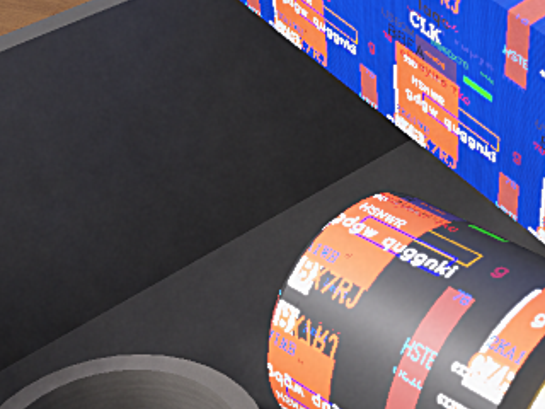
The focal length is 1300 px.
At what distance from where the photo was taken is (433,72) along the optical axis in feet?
1.204

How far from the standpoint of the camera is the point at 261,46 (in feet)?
1.631

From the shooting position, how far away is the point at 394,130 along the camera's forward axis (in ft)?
1.883

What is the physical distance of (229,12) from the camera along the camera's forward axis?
1.571 ft

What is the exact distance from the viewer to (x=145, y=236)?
1.610ft

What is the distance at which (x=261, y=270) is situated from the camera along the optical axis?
0.507m

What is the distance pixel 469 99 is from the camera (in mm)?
359

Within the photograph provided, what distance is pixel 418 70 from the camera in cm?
37.3
